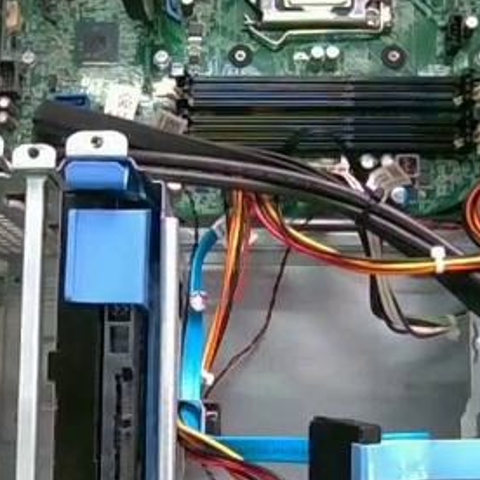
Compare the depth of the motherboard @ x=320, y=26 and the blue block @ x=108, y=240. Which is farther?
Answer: motherboard
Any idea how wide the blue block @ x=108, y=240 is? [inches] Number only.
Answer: 0.9
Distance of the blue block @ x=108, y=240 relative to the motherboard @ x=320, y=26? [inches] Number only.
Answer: 8.2
